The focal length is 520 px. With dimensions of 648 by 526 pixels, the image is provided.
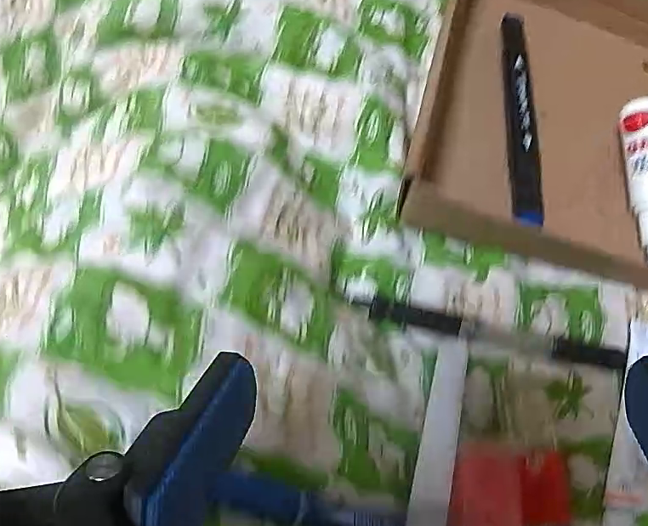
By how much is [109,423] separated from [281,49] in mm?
188

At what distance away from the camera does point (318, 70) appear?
243 mm

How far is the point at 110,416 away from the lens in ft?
0.42

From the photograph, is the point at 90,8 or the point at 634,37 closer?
the point at 90,8

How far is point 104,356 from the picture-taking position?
0.447 ft

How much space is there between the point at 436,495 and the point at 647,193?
176mm

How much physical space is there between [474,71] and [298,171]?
0.12 metres

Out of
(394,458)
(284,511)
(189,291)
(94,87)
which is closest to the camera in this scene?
(284,511)

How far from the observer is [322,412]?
0.548ft

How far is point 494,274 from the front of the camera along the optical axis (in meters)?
0.23

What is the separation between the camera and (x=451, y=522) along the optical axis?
0.15 metres

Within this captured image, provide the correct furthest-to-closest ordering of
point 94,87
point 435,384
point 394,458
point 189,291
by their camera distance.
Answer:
point 94,87 > point 435,384 > point 394,458 > point 189,291

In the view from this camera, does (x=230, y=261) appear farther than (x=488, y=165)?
No

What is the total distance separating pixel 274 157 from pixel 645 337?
0.19m

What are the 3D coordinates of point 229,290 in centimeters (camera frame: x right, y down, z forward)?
(-3.1, 0.9, 16.9)

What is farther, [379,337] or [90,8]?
[90,8]

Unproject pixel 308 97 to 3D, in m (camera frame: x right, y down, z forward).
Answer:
(-0.009, -0.079, 0.245)

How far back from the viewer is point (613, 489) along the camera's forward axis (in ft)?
0.59

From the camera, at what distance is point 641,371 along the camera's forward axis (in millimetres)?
93

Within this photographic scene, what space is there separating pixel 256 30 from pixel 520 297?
0.18 m

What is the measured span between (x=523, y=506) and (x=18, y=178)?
0.940ft

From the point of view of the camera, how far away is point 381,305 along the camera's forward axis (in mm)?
221

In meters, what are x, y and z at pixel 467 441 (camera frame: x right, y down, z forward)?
(0.054, 0.072, 0.192)
